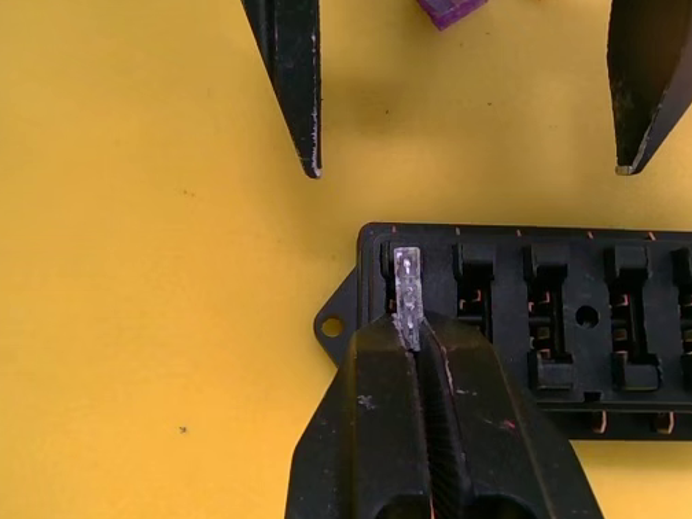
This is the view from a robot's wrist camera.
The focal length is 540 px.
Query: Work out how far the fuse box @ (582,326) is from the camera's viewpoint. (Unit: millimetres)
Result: About 112 millimetres.
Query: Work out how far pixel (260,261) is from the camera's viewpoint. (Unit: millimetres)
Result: About 136 millimetres.
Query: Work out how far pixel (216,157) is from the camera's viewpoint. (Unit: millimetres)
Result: About 143 millimetres.
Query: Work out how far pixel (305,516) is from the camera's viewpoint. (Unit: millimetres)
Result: About 57 millimetres.
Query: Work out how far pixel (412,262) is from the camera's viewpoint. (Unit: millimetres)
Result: About 108 millimetres.
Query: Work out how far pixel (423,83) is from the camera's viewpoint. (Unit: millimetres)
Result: About 154 millimetres.
